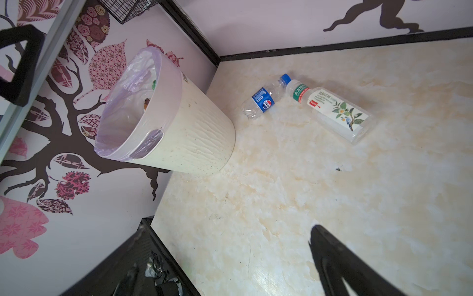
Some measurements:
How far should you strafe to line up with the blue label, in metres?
right by 0.101 metres
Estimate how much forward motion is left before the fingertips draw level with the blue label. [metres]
approx. 0.401 metres
